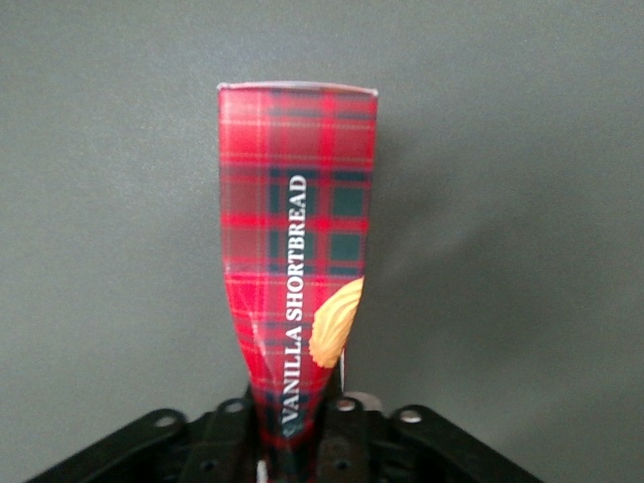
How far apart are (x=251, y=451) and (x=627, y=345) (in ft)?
0.718

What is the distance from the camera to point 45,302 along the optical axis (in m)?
0.217

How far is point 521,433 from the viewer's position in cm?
23.2

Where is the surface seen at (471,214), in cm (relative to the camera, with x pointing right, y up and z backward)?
(7.7, 1.7, -20.4)

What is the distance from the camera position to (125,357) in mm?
224

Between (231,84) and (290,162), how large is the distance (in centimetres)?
11.8

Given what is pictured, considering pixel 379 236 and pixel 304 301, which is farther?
pixel 379 236

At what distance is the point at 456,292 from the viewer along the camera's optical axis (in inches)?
8.40

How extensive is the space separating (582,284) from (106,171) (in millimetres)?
261

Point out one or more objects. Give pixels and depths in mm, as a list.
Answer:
- red cookie box (296, 263): 103 mm

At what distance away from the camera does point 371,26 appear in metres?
0.185

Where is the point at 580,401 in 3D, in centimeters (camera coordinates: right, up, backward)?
(14.9, -9.1, -22.7)

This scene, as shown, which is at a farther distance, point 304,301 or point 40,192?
point 40,192

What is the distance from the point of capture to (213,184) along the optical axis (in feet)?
0.664

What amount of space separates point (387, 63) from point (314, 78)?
0.036 meters

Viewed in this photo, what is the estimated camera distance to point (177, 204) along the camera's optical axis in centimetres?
20.5

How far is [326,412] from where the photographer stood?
0.115m

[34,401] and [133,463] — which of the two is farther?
[34,401]
